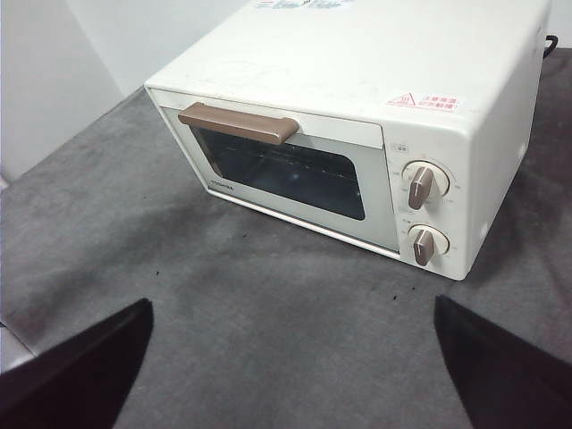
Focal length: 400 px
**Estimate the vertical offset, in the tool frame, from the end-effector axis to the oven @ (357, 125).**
up by 2.3 centimetres

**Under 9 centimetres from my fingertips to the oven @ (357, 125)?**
no

